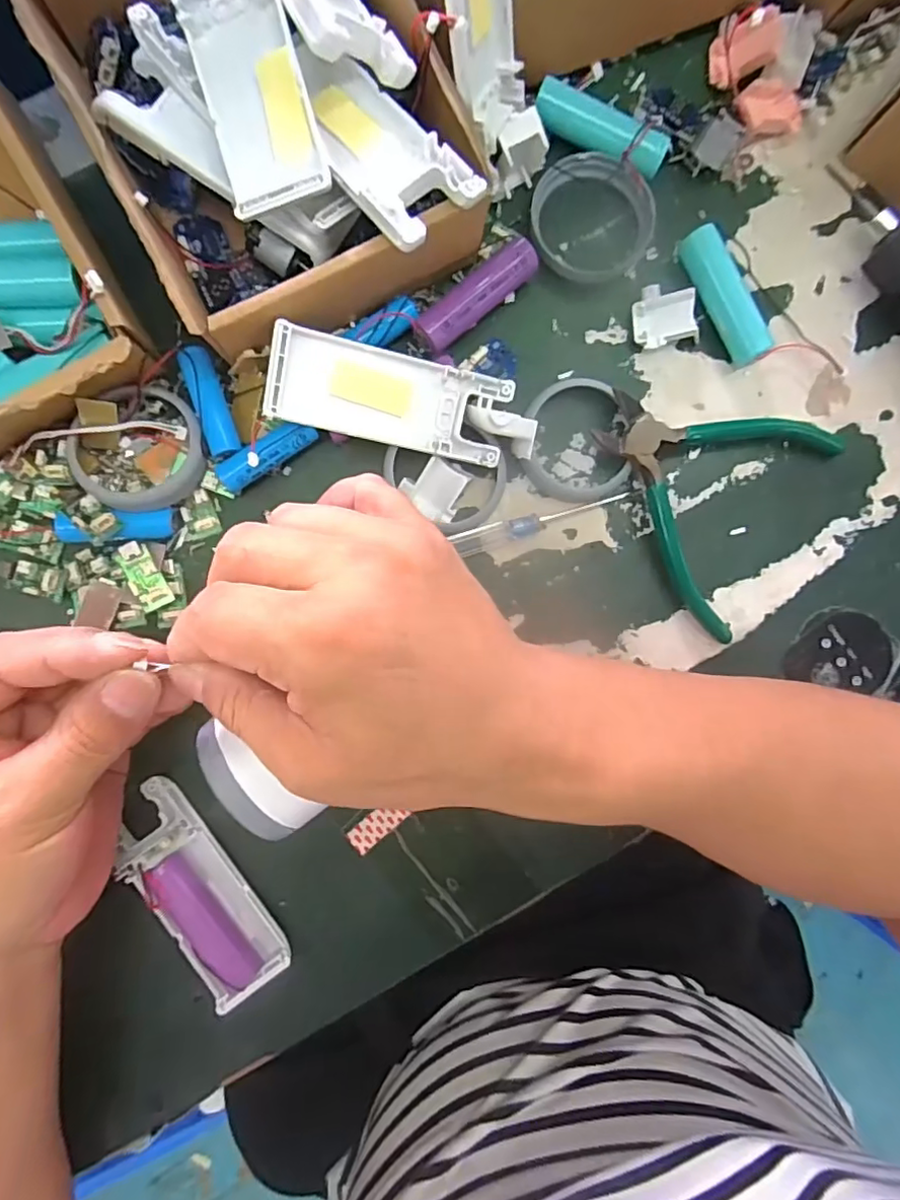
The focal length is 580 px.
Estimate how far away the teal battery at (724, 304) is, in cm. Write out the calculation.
Edges: (692, 231), (758, 359)
Actual size ≈ 7.0 cm
Size in pixels = √((758 − 692)² + (359 − 231)²) = 144 px
Depth = focal length × actual size ÷ size in pixels = 580 × 7.0 ÷ 144 = 28.2 cm
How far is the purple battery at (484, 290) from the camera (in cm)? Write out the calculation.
Edges: (421, 342), (534, 248)
Actual size ≈ 6.9 cm
Size in pixels = √((534 − 421)² + (342 − 248)²) = 147 px
Depth = focal length × actual size ÷ size in pixels = 580 × 6.9 ÷ 147 = 27.2 cm
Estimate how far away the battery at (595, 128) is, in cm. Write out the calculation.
Edges: (536, 96), (664, 162)
Actual size ≈ 6.9 cm
Size in pixels = √((664 − 536)² + (162 − 96)²) = 144 px
Depth = focal length × actual size ÷ size in pixels = 580 × 6.9 ÷ 144 = 27.8 cm
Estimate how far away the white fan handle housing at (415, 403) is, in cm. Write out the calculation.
Edges: (268, 367), (536, 429)
Actual size ≈ 12.4 cm
Size in pixels = √((536 − 268)² + (429 − 367)²) = 275 px
Depth = focal length × actual size ÷ size in pixels = 580 × 12.4 ÷ 275 = 26.2 cm
